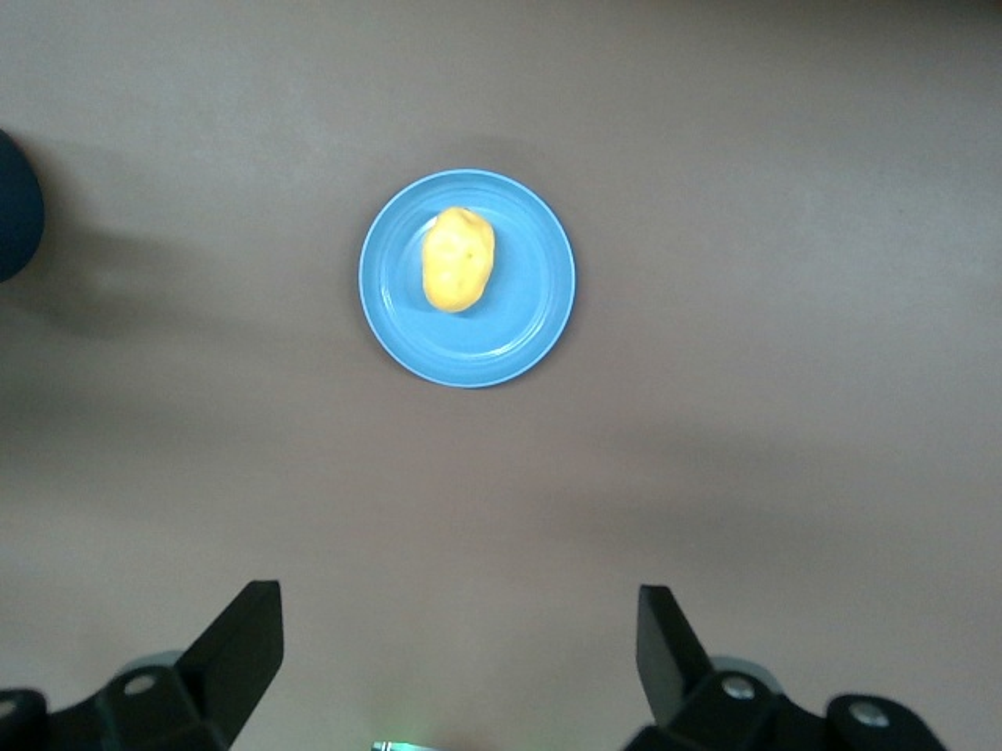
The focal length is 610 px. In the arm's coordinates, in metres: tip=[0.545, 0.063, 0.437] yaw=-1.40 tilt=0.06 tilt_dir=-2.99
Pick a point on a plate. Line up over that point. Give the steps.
Plate: pixel (486, 344)
Where the gripper would land: (489, 362)
Offset right in the picture ≈ -0.003 m
Offset up in the picture ≈ 0.017 m
Picture right, in the arm's axes = (cos(yaw), sin(yaw)) = (cos(-1.40), sin(-1.40)) = (0.170, -0.985)
Picture up, in the arm's axes = (-sin(yaw), cos(yaw)) = (0.985, 0.170)
Move = offset right × picture right + offset up × picture up = -0.003 × (0.170, -0.985) + 0.017 × (0.985, 0.170) = (0.016, 0.006) m
Goal = tip + move = (0.545, 0.063) + (0.016, 0.006) = (0.561, 0.069) m
Length of the move = √(0.016² + 0.006²) = 0.017 m
Lined up to begin with (within 0.02 m)? 0.017 < 0.02, so yes
